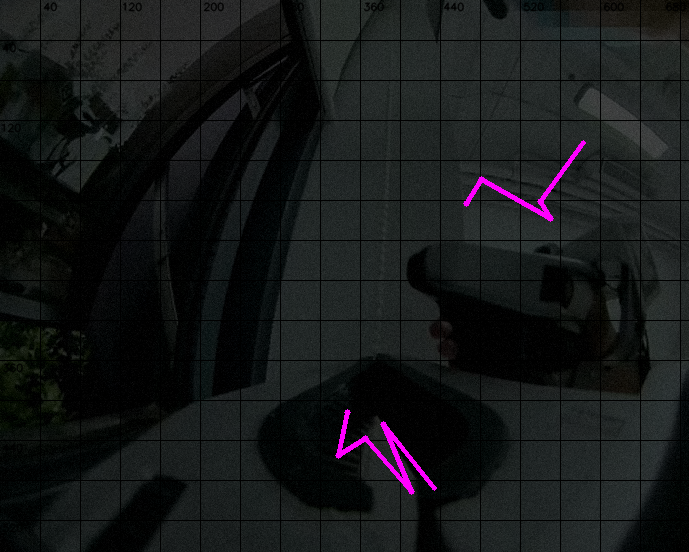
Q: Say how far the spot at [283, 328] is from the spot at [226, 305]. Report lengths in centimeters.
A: around 7.3 centimetres
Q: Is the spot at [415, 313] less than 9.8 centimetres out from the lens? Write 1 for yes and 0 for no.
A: 0
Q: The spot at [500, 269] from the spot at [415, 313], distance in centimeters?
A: around 13.9 centimetres
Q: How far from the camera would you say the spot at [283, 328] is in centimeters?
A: around 24.6 centimetres
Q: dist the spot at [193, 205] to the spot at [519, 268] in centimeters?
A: around 37.9 centimetres
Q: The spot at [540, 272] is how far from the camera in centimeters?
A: around 8.1 centimetres
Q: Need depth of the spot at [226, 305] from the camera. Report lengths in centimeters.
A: around 22.6 centimetres
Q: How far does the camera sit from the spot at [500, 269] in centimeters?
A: around 9.1 centimetres
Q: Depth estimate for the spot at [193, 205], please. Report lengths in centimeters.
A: around 26.4 centimetres
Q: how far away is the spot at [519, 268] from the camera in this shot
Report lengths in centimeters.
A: around 8.6 centimetres
